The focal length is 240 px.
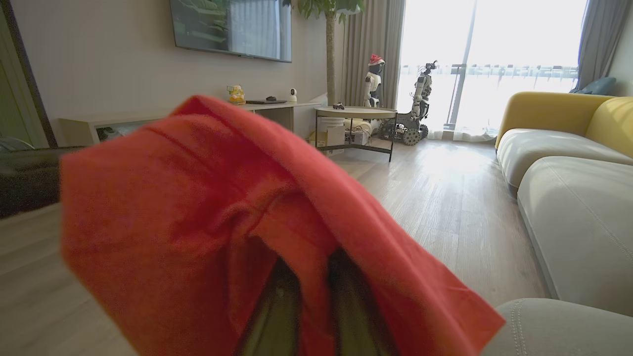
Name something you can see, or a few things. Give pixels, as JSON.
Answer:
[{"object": "round side table", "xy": [355, 114]}]

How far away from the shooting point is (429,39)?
3304mm

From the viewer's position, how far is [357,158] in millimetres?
2426

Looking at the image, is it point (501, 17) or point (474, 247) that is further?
point (501, 17)

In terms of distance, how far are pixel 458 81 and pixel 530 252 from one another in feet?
9.667

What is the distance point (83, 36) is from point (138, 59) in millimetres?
272

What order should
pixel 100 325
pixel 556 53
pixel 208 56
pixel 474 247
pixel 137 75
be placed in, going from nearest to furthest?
pixel 100 325 → pixel 474 247 → pixel 137 75 → pixel 208 56 → pixel 556 53

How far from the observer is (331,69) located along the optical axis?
2.842 metres

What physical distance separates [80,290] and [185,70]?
1.428 m

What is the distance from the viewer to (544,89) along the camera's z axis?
2.861 m

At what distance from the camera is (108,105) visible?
4.440 feet

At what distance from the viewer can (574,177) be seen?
3.006 ft

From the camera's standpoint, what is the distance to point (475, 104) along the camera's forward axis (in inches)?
127.97

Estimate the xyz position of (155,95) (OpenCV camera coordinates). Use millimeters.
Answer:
(-1022, -518, 1551)

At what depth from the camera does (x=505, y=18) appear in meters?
2.883

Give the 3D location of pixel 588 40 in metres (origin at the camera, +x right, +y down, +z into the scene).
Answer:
(2.988, -1.495, 2.528)

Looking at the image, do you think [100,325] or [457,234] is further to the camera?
[457,234]

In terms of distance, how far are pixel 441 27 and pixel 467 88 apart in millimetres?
876
